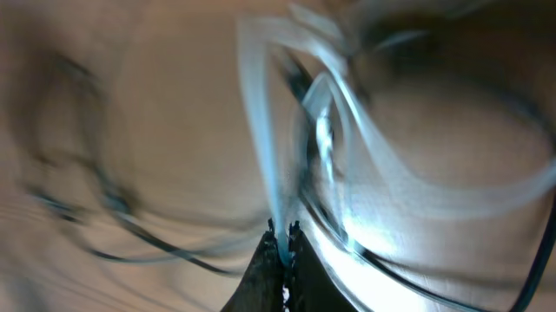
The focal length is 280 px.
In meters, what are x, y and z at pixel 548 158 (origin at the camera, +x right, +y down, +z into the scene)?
(0.149, 0.002, 0.153)

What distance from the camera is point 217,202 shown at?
0.242m

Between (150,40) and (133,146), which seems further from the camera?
(133,146)

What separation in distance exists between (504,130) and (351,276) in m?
0.135

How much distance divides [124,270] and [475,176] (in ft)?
1.090

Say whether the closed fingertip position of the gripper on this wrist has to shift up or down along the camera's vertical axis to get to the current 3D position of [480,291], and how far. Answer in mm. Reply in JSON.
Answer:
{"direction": "down", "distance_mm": 51}

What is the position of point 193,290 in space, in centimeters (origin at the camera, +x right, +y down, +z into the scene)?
(-7.8, 13.0, 26.7)

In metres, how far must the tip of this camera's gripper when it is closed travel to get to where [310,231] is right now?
0.123

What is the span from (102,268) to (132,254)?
56mm

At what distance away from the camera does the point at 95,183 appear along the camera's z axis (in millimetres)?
299

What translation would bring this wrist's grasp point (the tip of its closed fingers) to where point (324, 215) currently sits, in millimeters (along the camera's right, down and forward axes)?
(36, 10, 112)

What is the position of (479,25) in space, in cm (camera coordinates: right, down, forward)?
(11.4, -7.3, 15.6)

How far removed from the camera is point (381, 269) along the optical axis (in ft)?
0.643

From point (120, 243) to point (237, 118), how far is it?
199 millimetres

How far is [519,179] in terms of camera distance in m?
0.159

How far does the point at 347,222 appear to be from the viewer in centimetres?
20.1

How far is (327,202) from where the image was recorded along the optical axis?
0.204 m

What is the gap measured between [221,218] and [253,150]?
0.225ft

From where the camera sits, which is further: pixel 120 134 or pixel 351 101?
pixel 120 134

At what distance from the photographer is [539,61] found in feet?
0.487

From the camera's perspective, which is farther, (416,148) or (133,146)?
(133,146)

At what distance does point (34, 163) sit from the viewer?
337 mm

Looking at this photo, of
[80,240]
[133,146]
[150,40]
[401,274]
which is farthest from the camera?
[80,240]

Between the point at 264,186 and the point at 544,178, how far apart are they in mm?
172

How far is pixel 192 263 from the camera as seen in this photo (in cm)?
26.3

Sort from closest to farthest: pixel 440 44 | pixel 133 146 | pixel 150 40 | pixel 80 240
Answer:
pixel 440 44, pixel 150 40, pixel 133 146, pixel 80 240

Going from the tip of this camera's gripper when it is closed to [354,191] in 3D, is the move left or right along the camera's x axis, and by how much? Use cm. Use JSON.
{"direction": "right", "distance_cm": 5.5}
